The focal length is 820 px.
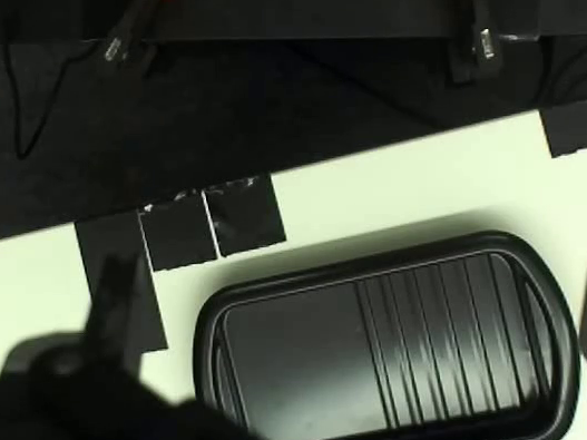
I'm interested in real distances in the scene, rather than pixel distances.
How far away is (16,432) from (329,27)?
530mm

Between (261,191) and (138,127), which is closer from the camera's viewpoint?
(261,191)

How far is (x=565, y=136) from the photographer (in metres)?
0.588

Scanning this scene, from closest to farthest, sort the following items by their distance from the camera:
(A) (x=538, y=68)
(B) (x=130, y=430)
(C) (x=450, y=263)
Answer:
(B) (x=130, y=430)
(C) (x=450, y=263)
(A) (x=538, y=68)

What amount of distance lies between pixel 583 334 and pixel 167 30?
0.497 metres

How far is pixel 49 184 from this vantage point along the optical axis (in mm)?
1463

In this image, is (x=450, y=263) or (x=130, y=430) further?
(x=450, y=263)

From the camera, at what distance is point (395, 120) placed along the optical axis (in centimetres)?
141.5

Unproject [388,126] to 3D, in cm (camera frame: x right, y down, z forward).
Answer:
(15.9, -16.1, 141.7)

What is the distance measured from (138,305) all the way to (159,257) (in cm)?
4.0

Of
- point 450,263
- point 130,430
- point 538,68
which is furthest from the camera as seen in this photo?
point 538,68

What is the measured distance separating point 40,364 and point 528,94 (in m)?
1.382

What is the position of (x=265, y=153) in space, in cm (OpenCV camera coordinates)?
(-5.1, -11.8, 143.6)

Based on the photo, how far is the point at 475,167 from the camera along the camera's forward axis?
23.32 inches

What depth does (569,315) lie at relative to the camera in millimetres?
583

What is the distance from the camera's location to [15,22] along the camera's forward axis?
618 millimetres

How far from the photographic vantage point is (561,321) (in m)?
0.583

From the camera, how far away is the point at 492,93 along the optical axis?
1.400m

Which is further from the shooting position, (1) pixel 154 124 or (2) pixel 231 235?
(1) pixel 154 124

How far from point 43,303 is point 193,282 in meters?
0.118

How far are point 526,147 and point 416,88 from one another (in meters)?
0.835

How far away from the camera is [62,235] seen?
0.610m

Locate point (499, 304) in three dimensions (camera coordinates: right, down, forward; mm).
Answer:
(143, 59, 600)
